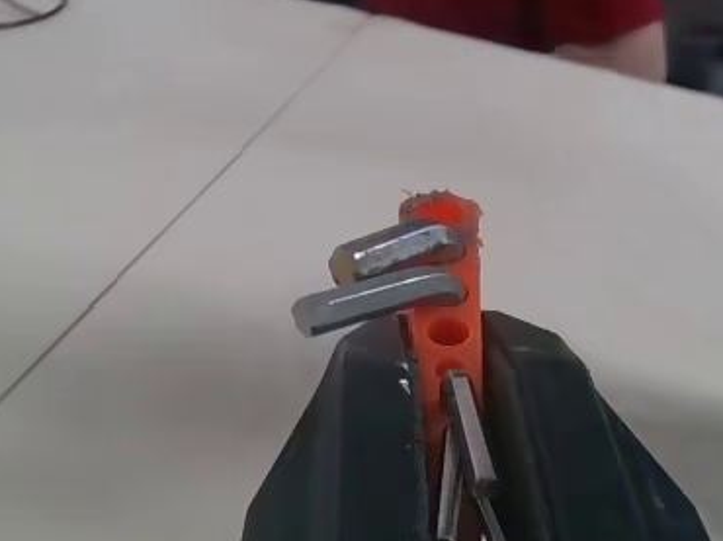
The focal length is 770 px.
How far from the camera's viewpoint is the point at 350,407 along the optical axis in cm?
7.1

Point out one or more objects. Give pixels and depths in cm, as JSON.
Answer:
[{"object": "hex key holder", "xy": [440, 317], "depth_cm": 8.9}]

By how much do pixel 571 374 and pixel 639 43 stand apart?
30.47 inches

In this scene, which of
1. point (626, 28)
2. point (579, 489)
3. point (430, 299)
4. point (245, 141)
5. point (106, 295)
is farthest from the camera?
point (626, 28)

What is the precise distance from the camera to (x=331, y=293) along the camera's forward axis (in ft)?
0.28

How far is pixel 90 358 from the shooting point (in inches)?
11.64

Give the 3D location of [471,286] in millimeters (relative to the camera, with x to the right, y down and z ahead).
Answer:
(13, 2, 91)

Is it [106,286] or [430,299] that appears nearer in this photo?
[430,299]

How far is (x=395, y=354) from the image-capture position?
80mm

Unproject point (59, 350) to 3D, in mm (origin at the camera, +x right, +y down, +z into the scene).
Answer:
(-116, 31, 296)

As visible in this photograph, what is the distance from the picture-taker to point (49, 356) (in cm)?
29.4

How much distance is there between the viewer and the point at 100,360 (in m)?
0.29

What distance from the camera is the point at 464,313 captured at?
9.0 centimetres

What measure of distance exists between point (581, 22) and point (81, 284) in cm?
60.9

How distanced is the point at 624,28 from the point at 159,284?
1.981ft

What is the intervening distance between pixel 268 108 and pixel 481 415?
43.7 centimetres

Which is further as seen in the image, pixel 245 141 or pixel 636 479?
pixel 245 141

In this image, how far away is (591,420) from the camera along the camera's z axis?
7.1 cm
